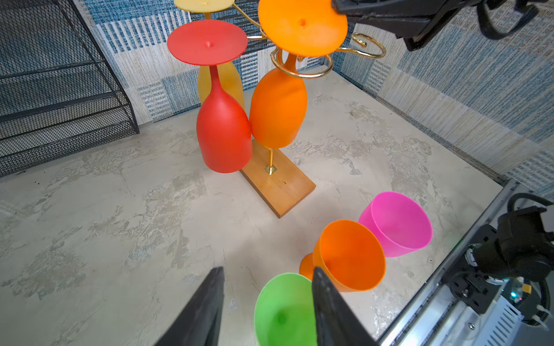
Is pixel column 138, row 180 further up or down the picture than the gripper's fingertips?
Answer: up
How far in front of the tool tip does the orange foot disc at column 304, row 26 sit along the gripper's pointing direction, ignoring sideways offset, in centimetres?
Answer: 13.0
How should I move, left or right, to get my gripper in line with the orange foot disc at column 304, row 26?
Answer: right
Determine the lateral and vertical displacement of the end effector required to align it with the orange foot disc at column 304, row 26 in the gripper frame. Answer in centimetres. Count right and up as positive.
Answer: (3.5, 11.3)
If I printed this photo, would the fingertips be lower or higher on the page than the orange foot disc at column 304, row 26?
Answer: lower
